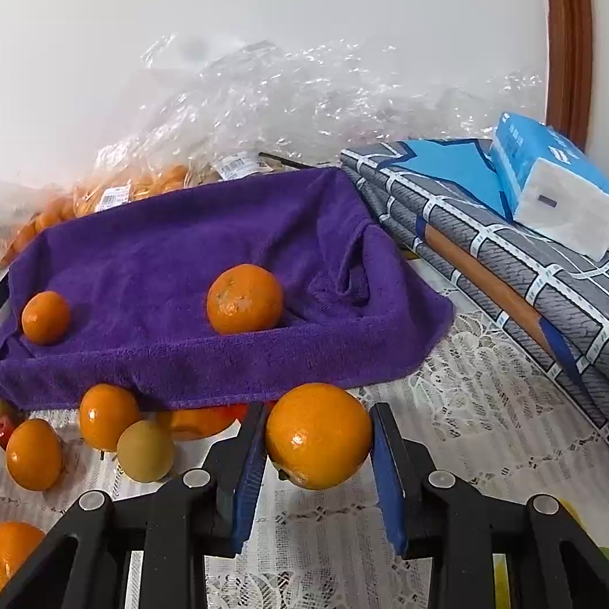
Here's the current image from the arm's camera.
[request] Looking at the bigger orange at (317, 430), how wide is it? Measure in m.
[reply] 0.03 m
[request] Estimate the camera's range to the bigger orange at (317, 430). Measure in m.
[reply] 0.10 m
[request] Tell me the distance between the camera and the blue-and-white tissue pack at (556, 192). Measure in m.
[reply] 0.19 m
